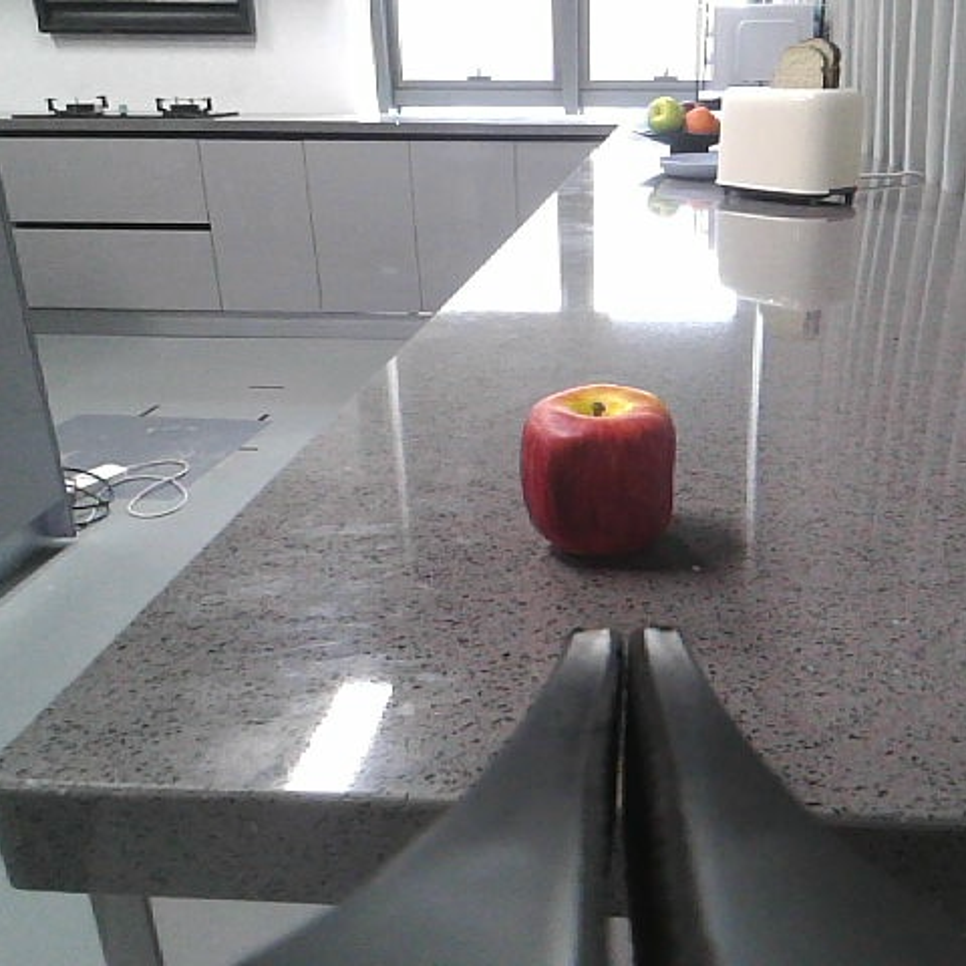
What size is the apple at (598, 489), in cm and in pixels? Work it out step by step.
Real span ≈ 7.5 cm
Opposite edges: (598, 385), (598, 556)
Span in the image = 556 - 385 = 171 px
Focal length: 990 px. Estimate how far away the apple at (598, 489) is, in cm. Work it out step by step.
Depth = focal length · real span / span in the image = 990 · 7.5 / 171 = 43.4 cm
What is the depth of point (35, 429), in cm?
223.3
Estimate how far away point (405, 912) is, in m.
0.064
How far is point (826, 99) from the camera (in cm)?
147.7
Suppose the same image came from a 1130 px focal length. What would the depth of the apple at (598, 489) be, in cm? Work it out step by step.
Depth = focal length · real span / span in the image = 1130 · 7.5 / 171 = 49.6 cm
